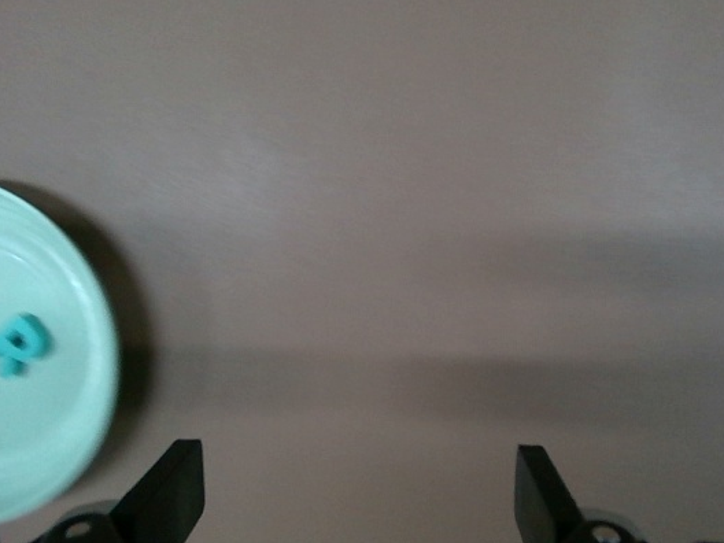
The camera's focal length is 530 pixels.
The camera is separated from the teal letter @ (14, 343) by 31.5 centimetres.
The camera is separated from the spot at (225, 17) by 29.7 centimetres.
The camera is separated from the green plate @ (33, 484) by 31.6 centimetres.
